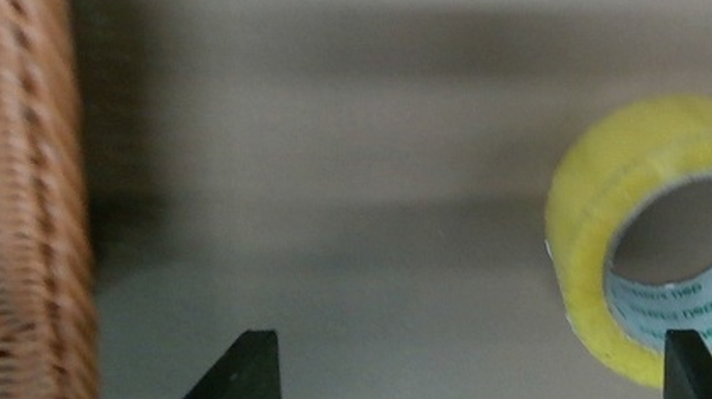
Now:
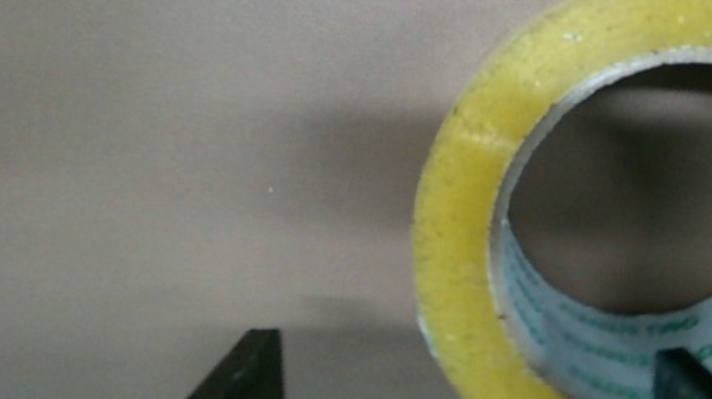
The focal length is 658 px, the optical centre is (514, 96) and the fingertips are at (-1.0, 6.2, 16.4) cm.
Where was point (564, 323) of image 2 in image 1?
[631, 300]
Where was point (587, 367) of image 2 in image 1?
[648, 325]
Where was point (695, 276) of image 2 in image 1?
[698, 257]
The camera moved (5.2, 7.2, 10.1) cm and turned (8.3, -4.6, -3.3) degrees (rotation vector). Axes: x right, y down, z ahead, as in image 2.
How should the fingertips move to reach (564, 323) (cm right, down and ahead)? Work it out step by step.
Match in image 1: (631, 300)
Lens distortion: small
Corrected for the turn = (631, 300) rotated by (-8.3, 4.6, 3.3) degrees = (679, 424)
Shift in x = 679 - 564 = 115 px
Pixels from centre = 679 - 514 = 165 px
Depth = (focal length * move right - pixels from centre * move ahead) / shift = (658 * 5.2 - 165 * 10.1) / 115 = (3421.6 - 1666.5) / 115 = 1755.1 / 115 = 15.3 cm
Right of the camera = (x - centre x) * depth / focal length = (564 - 514) * 15.3 / 658 = 1.2 cm
Down from the camera = (y - centre y) * depth / focal length = (323 - 96) * 15.3 / 658 = 5.3 cm
Offset = (right, down, depth) - fingertips = (1.2, 5.3, 15.3) - (-1.0, 6.2, 16.4) = (2.2, -0.9, -1.1) cm
Between the fingers? maybe
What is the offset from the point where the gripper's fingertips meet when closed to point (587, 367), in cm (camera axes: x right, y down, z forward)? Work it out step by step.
Match in image 1: (648, 325)
Lens distortion: small
Corrected for the turn = (648, 325) rotated by (-8.3, 4.6, 3.3) degrees = (697, 454)
Shift in x = 697 - 587 = 110 px
Pixels from centre = 697 - 514 = 183 px
Depth = (focal length * move right - pixels from centre * move ahead) / shift = (658 * 5.2 - 183 * 10.1) / 110 = (3421.6 - 1848.3) / 110 = 1573.3 / 110 = 14.3 cm
Right of the camera = (x - centre x) * depth / focal length = (587 - 514) * 14.3 / 658 = 1.6 cm
Down from the camera = (y - centre y) * depth / focal length = (367 - 96) * 14.3 / 658 = 5.9 cm
Offset = (right, down, depth) - fingertips = (1.6, 5.9, 14.3) - (-1.0, 6.2, 16.4) = (2.6, -0.3, -2.1) cm
Between the fingers? maybe
